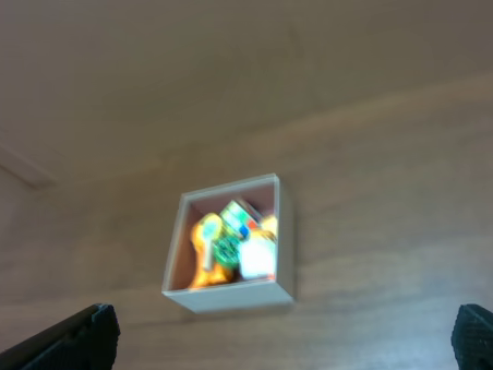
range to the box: 63.8 cm
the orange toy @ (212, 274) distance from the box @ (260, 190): 16.8 cm
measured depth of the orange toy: 58.6 cm
